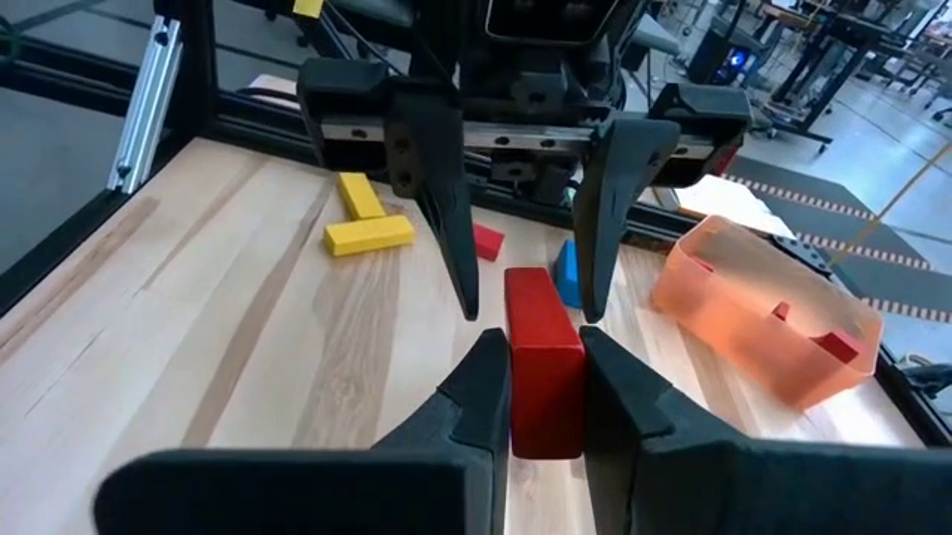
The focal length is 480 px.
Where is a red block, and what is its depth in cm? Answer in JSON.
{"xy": [546, 415], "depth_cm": 9.1}
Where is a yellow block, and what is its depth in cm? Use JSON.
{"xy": [359, 237], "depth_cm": 41.2}
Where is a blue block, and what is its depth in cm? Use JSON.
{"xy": [563, 262], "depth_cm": 45.8}
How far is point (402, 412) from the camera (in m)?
0.317
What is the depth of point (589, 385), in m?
0.085
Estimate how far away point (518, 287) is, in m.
0.127
